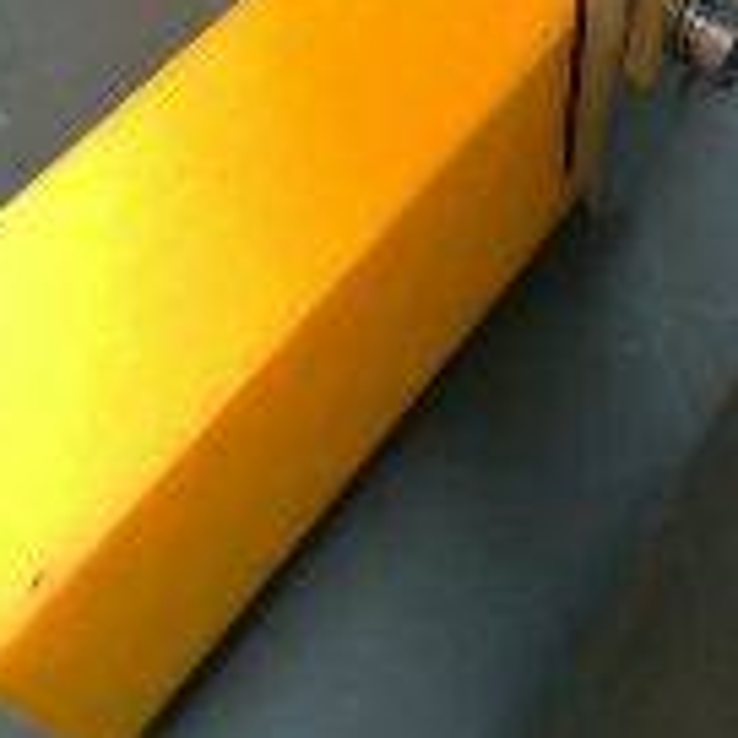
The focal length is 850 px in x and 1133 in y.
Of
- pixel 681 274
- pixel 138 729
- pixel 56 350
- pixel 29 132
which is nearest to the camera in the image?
pixel 56 350

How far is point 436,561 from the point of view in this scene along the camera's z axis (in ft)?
0.435

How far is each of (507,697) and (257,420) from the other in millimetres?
51

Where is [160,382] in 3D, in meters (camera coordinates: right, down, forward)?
(-0.023, 0.001, 0.097)

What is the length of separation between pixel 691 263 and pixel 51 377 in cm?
10.4

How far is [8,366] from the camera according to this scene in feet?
0.329

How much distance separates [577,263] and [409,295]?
4.6cm

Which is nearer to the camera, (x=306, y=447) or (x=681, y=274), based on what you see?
(x=306, y=447)

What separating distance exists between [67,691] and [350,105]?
6.1cm

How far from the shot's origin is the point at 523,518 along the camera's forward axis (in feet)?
0.438

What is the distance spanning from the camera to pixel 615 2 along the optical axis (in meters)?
0.099

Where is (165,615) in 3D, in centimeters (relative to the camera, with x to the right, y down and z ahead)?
(-2.4, 2.2, 10.9)

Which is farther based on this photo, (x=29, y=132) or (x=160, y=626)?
(x=29, y=132)

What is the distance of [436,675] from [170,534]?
0.046 m

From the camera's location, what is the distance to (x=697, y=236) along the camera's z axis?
0.147 metres

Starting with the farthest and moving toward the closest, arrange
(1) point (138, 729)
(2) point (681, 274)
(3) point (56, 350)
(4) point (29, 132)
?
1. (4) point (29, 132)
2. (2) point (681, 274)
3. (1) point (138, 729)
4. (3) point (56, 350)

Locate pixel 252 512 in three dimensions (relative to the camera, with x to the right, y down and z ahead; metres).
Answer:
(-0.014, 0.013, 0.112)

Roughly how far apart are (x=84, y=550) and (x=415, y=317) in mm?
48

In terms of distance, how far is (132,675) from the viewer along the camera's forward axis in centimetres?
11.1

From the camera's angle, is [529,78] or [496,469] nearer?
[529,78]

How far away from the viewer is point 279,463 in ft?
0.365

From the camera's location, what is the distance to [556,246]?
0.148m

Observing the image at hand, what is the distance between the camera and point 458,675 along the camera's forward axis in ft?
0.416
